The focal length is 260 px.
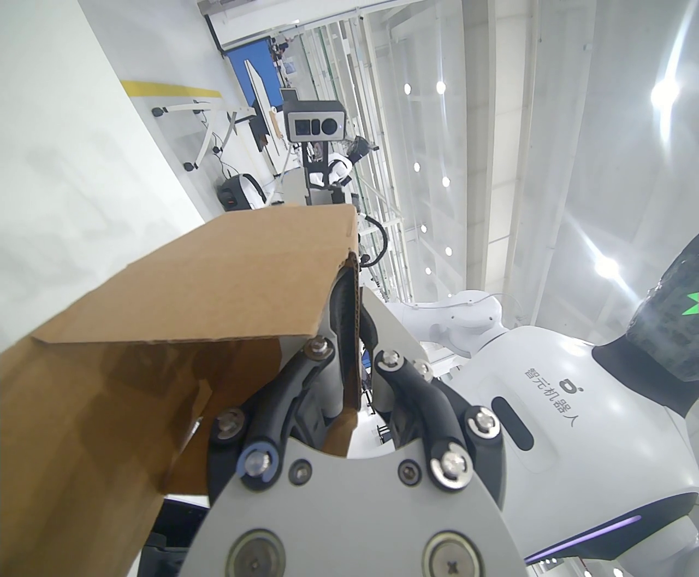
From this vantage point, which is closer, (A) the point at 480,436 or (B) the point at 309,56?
(A) the point at 480,436

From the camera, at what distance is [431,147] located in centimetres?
518.7

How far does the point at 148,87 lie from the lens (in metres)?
1.79

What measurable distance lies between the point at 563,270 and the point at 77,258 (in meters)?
5.66

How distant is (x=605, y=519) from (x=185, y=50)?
4331 millimetres

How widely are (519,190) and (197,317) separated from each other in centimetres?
559.6

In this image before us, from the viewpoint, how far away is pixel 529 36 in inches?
130.35

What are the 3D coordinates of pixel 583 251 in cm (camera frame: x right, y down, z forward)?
(357.8, -58.4, 397.0)

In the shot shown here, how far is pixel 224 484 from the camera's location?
6.1 centimetres

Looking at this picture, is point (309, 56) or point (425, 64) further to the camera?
point (309, 56)

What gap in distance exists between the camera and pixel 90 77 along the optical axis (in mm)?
341

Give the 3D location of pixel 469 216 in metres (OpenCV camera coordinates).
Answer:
(2.365, -1.518, 5.436)

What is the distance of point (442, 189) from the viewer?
5.62m

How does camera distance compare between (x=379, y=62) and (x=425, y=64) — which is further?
(x=379, y=62)

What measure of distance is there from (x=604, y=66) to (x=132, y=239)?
4885 mm

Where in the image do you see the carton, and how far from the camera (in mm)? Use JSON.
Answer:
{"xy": [218, 284], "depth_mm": 96}

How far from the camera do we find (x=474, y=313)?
0.51 m

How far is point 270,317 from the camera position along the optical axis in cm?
7.7
